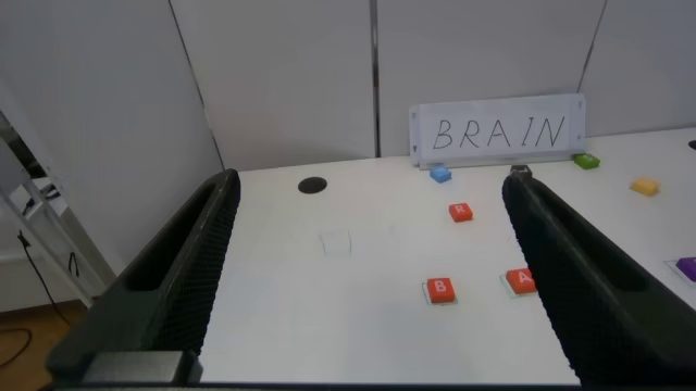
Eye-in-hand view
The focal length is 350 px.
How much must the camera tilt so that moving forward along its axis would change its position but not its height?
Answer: 37 degrees
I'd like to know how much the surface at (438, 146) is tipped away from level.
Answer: 59 degrees
